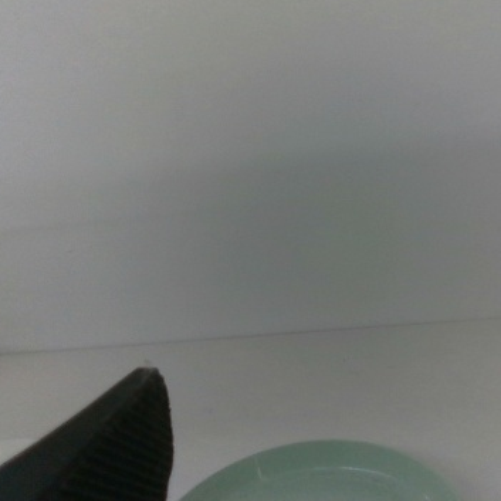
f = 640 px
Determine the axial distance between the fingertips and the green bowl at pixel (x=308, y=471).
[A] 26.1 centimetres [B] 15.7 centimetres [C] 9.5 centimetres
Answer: A
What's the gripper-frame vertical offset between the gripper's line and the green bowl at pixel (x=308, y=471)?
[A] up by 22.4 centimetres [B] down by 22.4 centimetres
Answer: B
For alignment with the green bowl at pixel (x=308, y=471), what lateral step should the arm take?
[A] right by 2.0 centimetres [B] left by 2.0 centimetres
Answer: B
